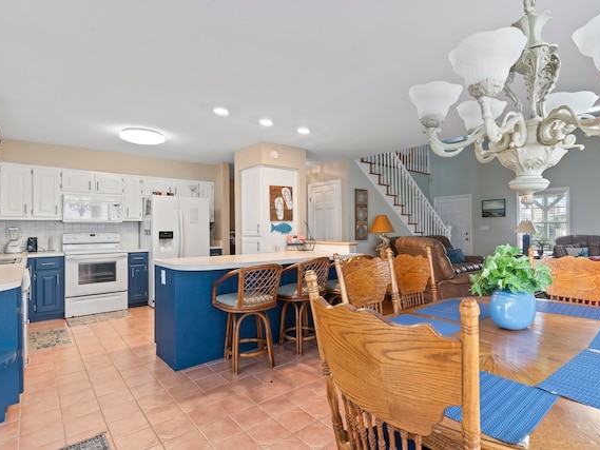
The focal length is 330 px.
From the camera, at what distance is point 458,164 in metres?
8.24

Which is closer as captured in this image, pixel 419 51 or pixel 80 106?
pixel 419 51

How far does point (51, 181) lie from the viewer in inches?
187

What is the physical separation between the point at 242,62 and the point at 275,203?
247cm

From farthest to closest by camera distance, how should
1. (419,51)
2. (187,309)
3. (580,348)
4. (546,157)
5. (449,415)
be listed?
(187,309) → (419,51) → (546,157) → (580,348) → (449,415)

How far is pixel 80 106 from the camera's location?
3.38 m

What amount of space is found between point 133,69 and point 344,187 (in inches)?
154

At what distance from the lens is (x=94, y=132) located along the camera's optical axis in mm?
4215

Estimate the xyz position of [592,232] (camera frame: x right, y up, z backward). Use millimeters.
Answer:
(5435, -139, -5975)

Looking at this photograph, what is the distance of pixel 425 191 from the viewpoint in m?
8.75

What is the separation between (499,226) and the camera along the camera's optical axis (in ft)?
24.2

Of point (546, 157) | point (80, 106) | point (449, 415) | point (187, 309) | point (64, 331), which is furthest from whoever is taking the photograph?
point (64, 331)

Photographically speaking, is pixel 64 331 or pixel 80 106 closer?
pixel 80 106

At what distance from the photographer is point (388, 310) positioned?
459 centimetres

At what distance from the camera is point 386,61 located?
98.2 inches

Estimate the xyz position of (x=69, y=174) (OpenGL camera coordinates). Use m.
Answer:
(-3.37, 0.74, -4.88)

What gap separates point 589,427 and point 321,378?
2090mm

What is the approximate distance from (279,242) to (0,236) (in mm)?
3818

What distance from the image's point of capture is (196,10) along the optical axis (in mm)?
1922

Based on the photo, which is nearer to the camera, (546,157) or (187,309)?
(546,157)

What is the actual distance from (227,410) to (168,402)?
1.49 feet

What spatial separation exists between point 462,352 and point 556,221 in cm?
773

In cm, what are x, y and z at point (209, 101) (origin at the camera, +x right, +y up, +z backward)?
(-89, 121, -326)
